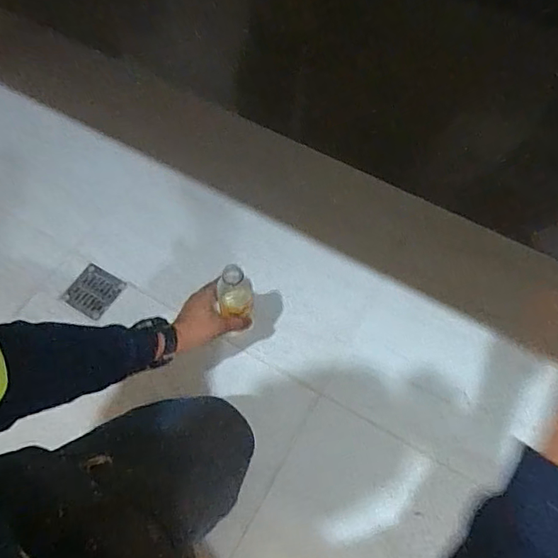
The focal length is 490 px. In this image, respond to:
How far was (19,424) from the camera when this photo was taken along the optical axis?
0.52m

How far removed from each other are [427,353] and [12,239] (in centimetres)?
92.3

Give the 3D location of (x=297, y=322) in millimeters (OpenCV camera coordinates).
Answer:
(39, 91, 1012)

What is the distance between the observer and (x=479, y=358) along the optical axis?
0.97 m

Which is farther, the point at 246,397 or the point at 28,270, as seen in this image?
the point at 28,270

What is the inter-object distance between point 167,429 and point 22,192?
794mm

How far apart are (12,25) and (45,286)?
24.38 inches

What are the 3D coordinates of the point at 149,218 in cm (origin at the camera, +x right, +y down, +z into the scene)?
(-30.1, -14.1, 113.4)

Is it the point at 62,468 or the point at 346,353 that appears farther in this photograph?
the point at 346,353

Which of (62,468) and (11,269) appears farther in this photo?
(11,269)

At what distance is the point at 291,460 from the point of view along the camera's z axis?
87.5cm

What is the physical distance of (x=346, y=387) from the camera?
3.087 ft

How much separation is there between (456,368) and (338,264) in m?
0.33

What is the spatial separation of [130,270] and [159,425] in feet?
1.64

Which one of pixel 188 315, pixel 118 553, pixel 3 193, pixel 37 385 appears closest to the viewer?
pixel 118 553

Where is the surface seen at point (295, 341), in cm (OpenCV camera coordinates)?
(3.2, 12.7, 98.7)

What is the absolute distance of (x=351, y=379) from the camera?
94.8cm

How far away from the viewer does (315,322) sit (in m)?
1.01

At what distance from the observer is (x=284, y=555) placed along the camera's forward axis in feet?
2.65

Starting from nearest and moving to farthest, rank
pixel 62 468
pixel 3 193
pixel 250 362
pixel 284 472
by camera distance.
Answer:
pixel 62 468
pixel 284 472
pixel 250 362
pixel 3 193

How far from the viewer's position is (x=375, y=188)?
1077 millimetres

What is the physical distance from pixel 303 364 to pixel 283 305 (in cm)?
14.0

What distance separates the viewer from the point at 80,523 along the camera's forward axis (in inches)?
16.05
